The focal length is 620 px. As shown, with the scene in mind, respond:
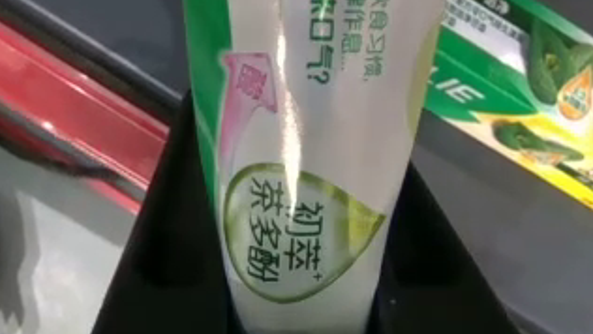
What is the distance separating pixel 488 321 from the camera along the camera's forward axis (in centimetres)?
7.7

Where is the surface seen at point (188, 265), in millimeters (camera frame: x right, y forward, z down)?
(-14, 81, 13)

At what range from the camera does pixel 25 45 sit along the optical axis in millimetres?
200

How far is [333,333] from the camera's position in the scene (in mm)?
76

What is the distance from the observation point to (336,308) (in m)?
0.075

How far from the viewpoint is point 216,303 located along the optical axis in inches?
3.02

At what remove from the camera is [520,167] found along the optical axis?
23.0 centimetres

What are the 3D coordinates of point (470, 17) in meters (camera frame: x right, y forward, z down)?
(0.051, 0.187, -0.045)

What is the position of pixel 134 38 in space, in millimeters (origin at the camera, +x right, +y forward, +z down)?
(-56, 204, -44)

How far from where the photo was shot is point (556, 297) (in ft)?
0.760

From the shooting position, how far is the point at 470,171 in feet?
0.743

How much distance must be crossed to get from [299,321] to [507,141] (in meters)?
0.160

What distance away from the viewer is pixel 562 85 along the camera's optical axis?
0.622ft

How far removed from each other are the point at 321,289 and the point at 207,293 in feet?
0.048

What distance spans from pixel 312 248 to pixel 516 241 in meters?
0.176
